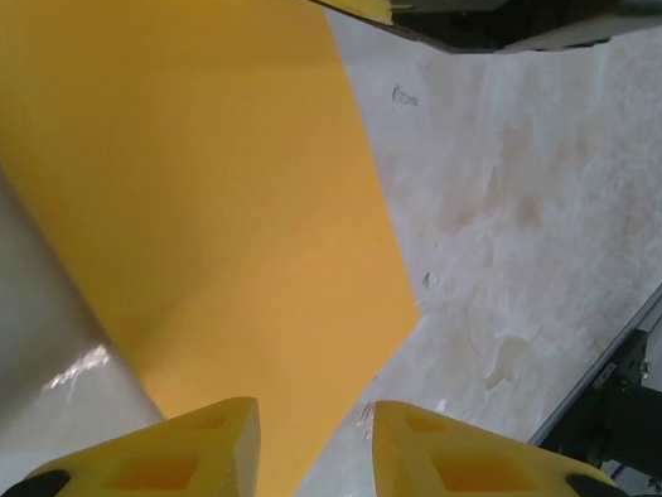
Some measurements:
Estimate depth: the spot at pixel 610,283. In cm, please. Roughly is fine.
38 centimetres, roughly.

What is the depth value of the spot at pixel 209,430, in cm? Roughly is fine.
I'd estimate 8 centimetres.

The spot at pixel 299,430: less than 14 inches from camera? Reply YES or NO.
YES

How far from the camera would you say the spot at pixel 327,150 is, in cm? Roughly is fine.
I'd say 14 centimetres.

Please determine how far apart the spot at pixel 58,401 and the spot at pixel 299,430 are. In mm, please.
That's roughly 77 millimetres.

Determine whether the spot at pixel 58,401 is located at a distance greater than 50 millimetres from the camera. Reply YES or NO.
YES

